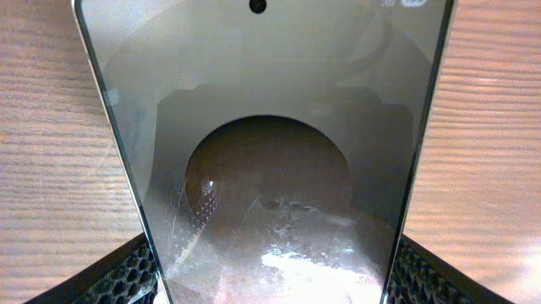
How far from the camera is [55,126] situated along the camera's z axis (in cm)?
11.2

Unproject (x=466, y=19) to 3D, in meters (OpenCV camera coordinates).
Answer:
(0.085, -0.058, 0.119)

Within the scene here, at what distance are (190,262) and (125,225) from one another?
0.206ft

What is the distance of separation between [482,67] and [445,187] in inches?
2.50

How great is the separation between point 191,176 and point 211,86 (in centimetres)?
2.6

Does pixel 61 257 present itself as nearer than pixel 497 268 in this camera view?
Yes

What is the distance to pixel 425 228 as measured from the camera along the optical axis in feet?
0.526

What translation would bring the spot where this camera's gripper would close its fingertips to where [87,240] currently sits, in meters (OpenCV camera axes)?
(-0.090, 0.009, 0.038)

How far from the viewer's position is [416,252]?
0.081 m

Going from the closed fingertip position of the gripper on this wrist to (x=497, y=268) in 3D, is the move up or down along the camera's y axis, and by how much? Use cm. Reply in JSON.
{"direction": "down", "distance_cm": 4.5}

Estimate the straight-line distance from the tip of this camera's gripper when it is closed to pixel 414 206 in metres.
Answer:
0.099

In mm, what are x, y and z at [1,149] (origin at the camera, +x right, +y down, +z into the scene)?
(-112, -1, 112)

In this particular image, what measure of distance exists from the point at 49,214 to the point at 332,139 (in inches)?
5.33

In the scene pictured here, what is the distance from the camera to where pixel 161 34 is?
5.7 centimetres

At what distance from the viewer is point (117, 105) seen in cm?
6.4

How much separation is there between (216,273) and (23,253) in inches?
4.31

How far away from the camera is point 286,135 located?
68 mm

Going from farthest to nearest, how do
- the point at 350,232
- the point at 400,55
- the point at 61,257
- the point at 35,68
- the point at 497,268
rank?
the point at 497,268
the point at 61,257
the point at 35,68
the point at 350,232
the point at 400,55

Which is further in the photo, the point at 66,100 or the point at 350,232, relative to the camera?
the point at 66,100

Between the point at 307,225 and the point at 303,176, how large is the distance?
17 millimetres

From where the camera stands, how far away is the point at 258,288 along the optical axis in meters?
0.094

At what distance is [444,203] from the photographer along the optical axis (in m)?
0.155

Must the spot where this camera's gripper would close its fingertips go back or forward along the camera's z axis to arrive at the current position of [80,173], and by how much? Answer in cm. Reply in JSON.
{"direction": "forward", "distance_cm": 2.5}

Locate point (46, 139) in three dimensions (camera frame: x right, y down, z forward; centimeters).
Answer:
(-9.4, -0.5, 11.3)

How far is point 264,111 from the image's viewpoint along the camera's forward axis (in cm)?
6.5

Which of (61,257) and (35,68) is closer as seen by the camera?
(35,68)

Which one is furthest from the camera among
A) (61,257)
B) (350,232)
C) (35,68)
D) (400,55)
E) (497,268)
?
(497,268)
